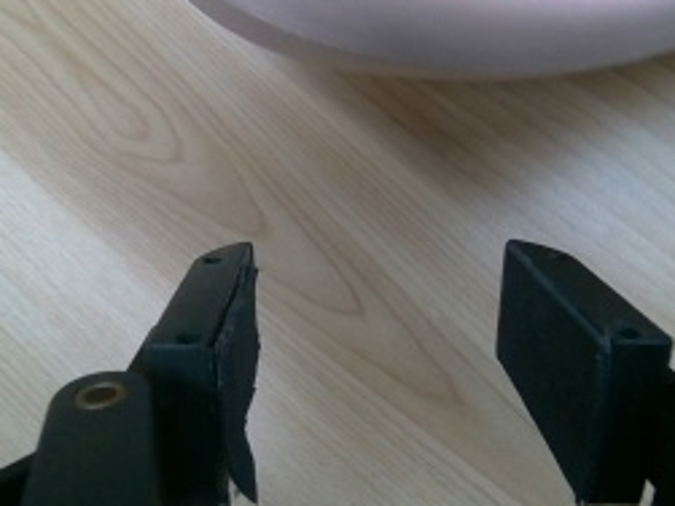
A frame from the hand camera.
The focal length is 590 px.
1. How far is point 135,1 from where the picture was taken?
Roughly 7.7 inches.
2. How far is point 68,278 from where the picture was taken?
Roughly 7.2 inches.
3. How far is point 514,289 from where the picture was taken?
Roughly 4.1 inches.
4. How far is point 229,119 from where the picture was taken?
Roughly 7.5 inches.
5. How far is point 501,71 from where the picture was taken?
Roughly 4.2 inches.
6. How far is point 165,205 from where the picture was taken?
Roughly 7.3 inches.
